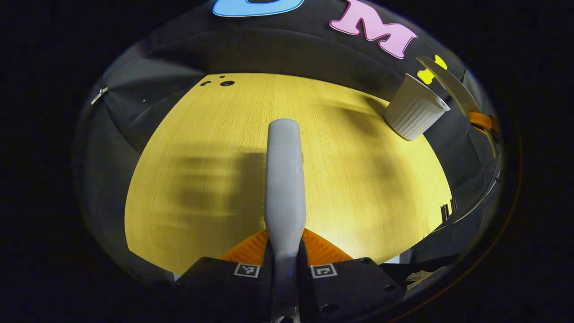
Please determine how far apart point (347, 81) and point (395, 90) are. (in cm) It's about 23.0 centimeters.
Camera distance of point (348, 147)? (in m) The camera is 0.271 meters from point (348, 147).
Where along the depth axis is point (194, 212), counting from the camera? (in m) 0.165 meters or so.
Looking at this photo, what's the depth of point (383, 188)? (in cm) Somewhere near 22.9 centimeters.
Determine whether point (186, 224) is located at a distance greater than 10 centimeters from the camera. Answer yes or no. yes
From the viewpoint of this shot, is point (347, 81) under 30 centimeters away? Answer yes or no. no
